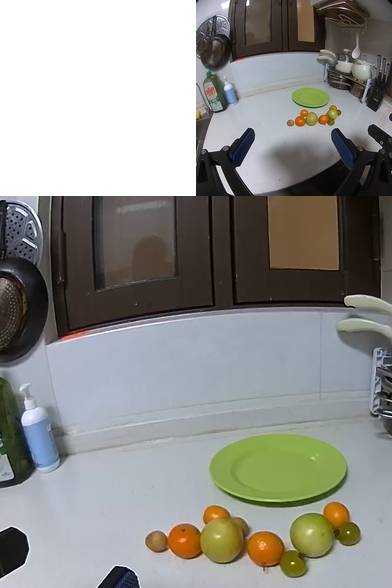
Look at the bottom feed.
Am I right that the spot at (30,293) is closer to the camera than the spot at (276,290), or not?
[A] Yes
[B] No
=> [A] Yes
What's the depth to the spot at (98,220)?
[A] 68.5 cm
[B] 36.0 cm
=> [A] 68.5 cm
How far apart are the spot at (30,293) and the spot at (98,220) in real space, point to point?
[A] 11.3 cm
[B] 23.1 cm
=> [B] 23.1 cm
Range to the spot at (52,312)?
[A] 69.9 cm
[B] 144.0 cm
=> [A] 69.9 cm
